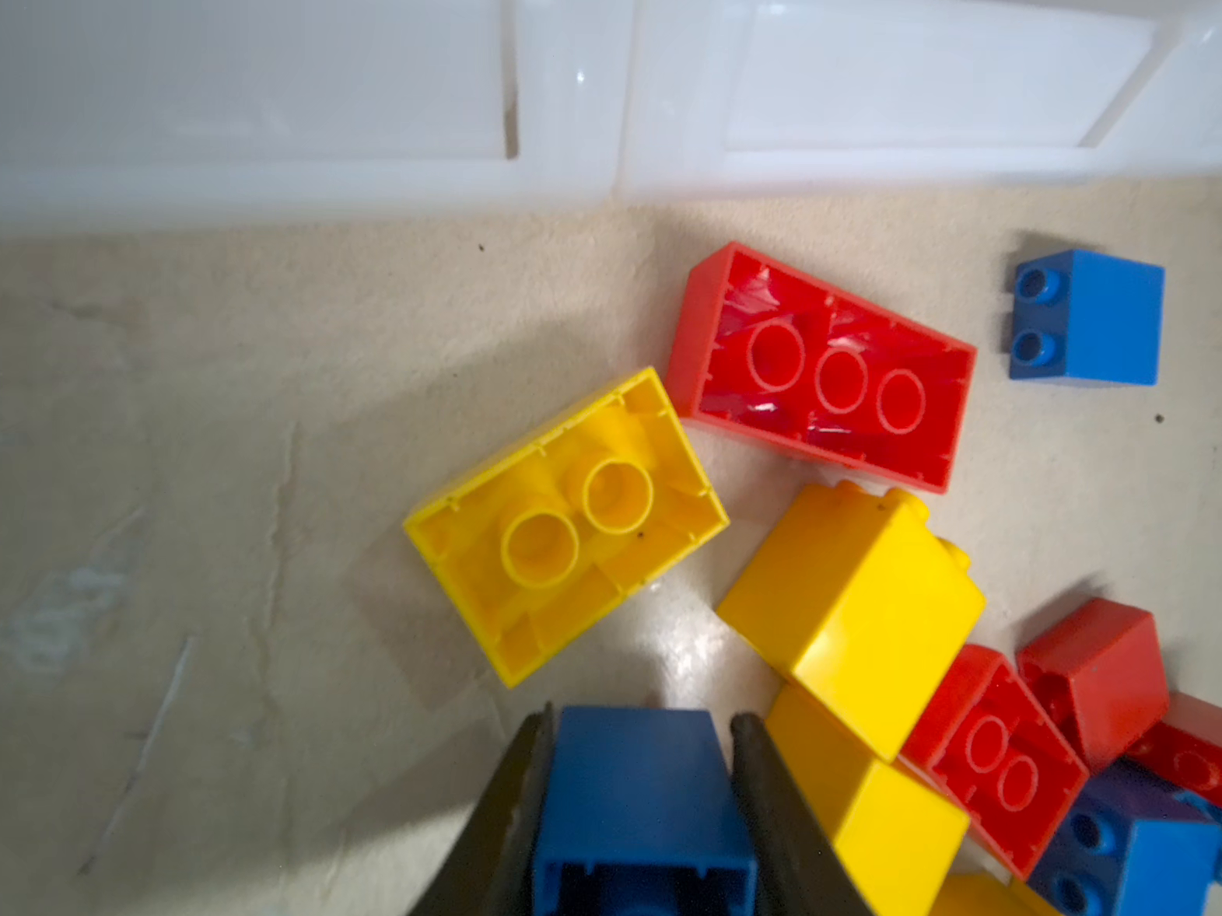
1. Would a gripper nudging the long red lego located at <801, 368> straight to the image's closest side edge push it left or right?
right
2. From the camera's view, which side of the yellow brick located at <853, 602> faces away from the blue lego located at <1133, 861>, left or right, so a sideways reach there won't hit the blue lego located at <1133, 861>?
left
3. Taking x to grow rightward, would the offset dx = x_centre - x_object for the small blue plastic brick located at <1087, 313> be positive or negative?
negative
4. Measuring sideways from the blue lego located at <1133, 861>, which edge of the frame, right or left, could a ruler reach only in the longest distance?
left
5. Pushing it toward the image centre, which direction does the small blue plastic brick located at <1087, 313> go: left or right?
left
